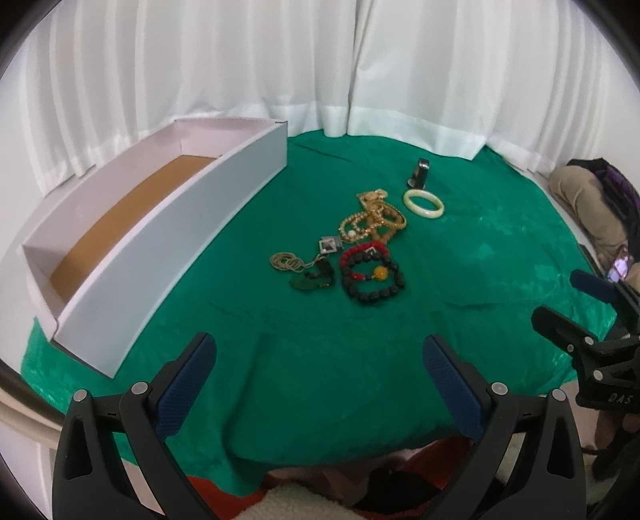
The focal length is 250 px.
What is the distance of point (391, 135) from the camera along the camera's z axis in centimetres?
64.8

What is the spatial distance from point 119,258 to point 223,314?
0.418 ft

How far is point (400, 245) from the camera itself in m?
0.342

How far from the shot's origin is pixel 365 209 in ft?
1.260

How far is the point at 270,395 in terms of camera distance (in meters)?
0.199

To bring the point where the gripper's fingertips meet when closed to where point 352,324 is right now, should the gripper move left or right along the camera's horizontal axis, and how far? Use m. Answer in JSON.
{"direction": "right", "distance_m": 0.036}

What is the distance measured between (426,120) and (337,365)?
0.688m

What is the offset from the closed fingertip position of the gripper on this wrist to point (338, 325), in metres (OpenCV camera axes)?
(0.021, 0.028, 0.122)

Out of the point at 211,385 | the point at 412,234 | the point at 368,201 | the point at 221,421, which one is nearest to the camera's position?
the point at 221,421

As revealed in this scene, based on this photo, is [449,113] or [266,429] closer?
[266,429]

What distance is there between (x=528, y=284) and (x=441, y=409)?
27.8 centimetres

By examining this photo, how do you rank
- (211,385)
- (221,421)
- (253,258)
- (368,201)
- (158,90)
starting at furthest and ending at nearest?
(158,90), (368,201), (253,258), (211,385), (221,421)

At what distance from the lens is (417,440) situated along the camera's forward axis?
0.173 m

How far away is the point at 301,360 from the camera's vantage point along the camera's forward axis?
0.224 metres

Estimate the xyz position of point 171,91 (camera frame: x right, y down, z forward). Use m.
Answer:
(-0.417, -0.495, 0.480)

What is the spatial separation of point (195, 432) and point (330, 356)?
5.99 inches

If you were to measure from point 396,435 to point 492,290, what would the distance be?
9.67 inches

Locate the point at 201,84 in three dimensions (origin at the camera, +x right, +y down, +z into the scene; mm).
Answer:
(-323, -500, 489)

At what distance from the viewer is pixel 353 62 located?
1.583 ft

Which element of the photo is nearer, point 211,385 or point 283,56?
point 211,385

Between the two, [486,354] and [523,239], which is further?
[523,239]

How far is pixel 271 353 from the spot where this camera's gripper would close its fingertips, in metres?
0.117

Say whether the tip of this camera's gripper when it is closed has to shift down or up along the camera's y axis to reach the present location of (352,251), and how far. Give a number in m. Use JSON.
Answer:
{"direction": "up", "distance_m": 0.053}

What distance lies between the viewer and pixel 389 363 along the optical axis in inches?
8.85

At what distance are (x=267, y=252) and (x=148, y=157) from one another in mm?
390

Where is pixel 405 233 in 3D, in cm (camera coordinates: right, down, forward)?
(13.3, -4.9, 36.0)

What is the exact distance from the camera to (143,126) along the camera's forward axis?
48.9 cm
